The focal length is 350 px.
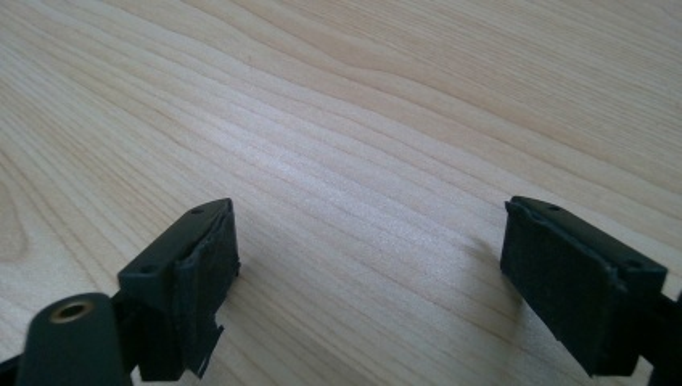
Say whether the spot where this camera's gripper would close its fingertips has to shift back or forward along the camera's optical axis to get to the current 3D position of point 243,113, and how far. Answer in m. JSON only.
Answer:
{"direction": "forward", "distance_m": 0.019}

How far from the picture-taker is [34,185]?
11.6 cm

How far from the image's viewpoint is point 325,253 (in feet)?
0.345

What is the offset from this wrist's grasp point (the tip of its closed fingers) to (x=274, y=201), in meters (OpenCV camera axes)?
(-0.030, -0.004, 0.001)

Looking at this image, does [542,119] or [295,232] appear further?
[542,119]

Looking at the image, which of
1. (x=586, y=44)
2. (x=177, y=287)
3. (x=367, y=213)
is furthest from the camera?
(x=586, y=44)

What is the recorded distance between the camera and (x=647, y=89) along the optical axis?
0.455 ft

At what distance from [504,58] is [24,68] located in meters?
0.199

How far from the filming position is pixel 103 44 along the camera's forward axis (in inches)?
5.93

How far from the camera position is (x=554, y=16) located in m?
0.161

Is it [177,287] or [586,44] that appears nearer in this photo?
[177,287]

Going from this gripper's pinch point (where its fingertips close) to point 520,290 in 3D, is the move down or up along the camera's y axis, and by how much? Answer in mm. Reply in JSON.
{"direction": "down", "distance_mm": 18}

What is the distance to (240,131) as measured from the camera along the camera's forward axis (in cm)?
12.8

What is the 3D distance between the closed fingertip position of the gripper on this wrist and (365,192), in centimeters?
0.7

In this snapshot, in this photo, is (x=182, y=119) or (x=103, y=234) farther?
(x=182, y=119)

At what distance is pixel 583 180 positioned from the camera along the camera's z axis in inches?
4.64

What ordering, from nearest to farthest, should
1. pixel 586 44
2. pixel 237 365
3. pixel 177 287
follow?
pixel 177 287 < pixel 237 365 < pixel 586 44

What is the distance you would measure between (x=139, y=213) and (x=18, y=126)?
65mm

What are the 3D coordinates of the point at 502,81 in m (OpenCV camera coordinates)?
(0.066, -0.045, 0.141)

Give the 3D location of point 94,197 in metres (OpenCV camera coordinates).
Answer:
(-0.081, 0.001, 0.114)

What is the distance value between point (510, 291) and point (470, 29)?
11.6cm

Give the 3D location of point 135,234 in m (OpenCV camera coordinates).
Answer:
(-0.063, 0.013, 0.107)

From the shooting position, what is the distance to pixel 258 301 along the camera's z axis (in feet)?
0.321

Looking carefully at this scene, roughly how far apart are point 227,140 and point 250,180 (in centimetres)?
2.0

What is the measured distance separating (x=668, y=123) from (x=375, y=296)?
0.130 meters

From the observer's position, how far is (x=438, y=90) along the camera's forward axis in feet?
0.453

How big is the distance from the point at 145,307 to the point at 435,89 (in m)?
0.122
